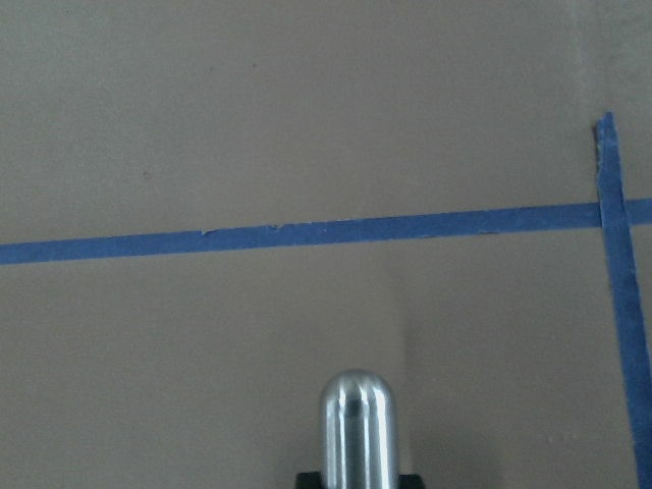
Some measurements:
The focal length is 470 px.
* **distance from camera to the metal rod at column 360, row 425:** 15.2 cm
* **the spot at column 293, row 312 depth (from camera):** 19.8 cm
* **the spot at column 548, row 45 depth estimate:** 19.8 cm
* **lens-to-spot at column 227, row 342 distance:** 20.1 cm
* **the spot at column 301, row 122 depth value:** 21.1 cm
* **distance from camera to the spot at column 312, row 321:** 19.6 cm
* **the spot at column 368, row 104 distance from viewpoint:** 20.7 cm
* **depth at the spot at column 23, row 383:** 21.4 cm
